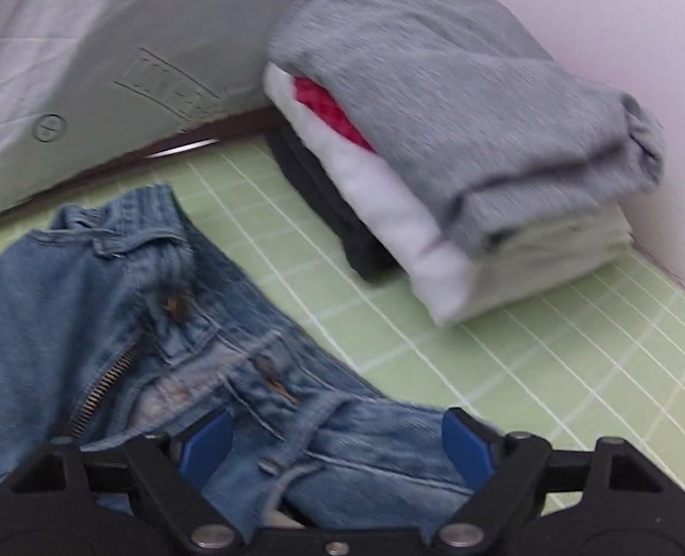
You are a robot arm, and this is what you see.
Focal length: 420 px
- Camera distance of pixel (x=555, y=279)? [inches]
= 11.1
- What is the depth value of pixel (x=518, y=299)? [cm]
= 27.2
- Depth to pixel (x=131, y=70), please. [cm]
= 30.6
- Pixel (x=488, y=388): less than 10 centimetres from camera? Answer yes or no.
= no
